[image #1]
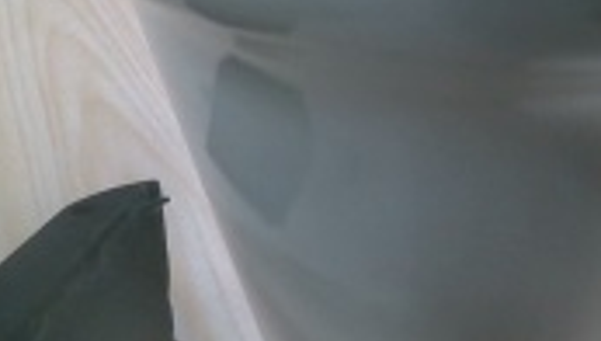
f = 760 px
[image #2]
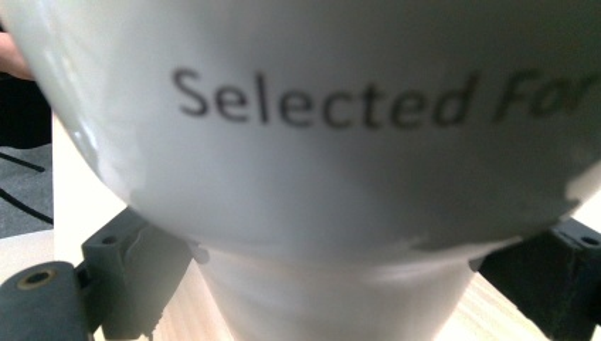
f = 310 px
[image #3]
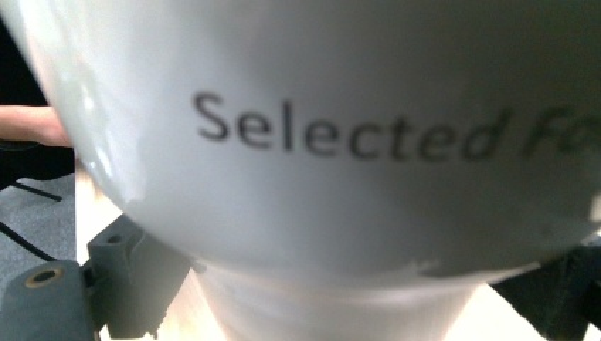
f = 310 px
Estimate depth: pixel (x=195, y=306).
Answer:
25.6cm
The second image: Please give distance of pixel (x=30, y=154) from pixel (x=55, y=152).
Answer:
161.4cm
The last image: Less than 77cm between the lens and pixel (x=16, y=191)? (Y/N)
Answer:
N
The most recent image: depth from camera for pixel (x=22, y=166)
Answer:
126.6cm
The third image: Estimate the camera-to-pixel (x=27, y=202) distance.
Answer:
145.1cm
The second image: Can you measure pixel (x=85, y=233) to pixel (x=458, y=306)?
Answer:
26.3cm
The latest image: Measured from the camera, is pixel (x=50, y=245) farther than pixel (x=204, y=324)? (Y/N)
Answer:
Y
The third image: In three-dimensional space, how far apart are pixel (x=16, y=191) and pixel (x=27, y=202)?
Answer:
15.6cm
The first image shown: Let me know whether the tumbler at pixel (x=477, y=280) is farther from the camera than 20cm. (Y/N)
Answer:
N
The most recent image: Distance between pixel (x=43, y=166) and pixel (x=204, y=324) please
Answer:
147.3cm
